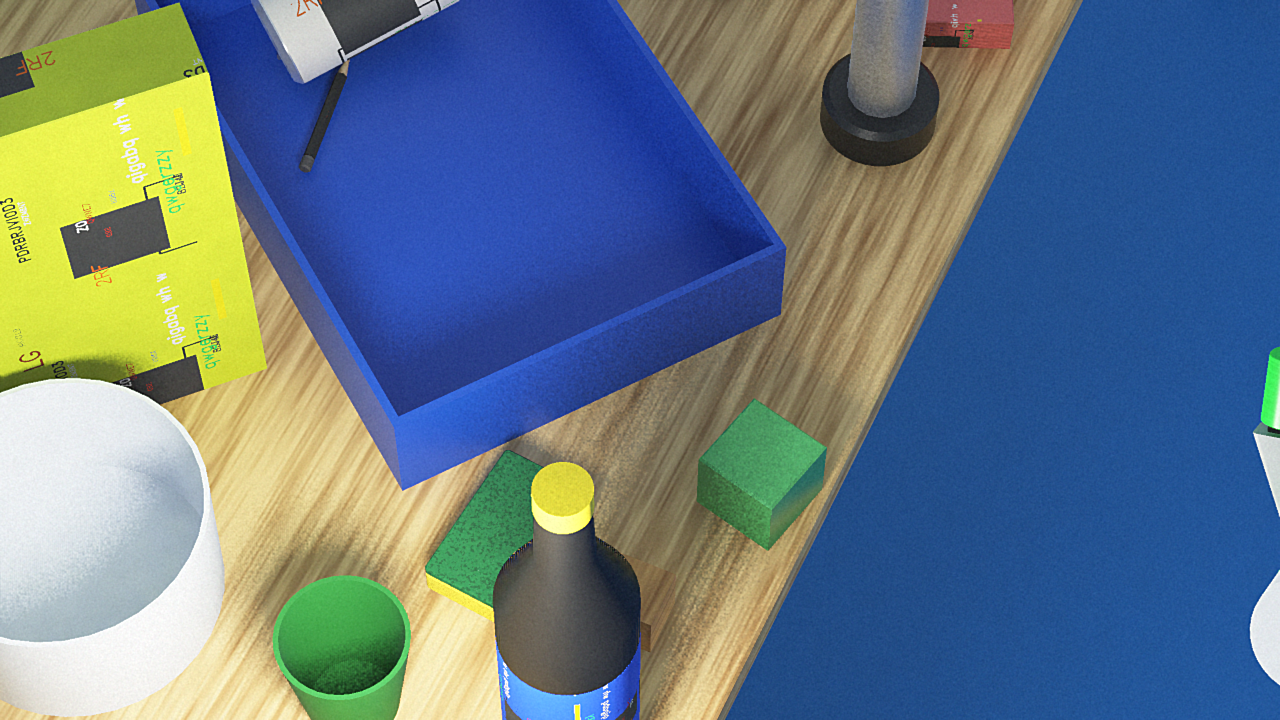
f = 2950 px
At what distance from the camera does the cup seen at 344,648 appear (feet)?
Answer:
Roughly 5.5 ft.
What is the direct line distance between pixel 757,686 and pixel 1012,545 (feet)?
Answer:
0.9 ft
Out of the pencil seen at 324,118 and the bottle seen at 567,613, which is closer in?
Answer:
I'd say the bottle.
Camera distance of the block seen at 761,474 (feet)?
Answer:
5.6 ft, roughly.
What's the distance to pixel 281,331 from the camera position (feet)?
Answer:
5.9 ft or so.
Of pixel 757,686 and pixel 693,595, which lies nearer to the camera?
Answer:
Pixel 693,595 sits closer.
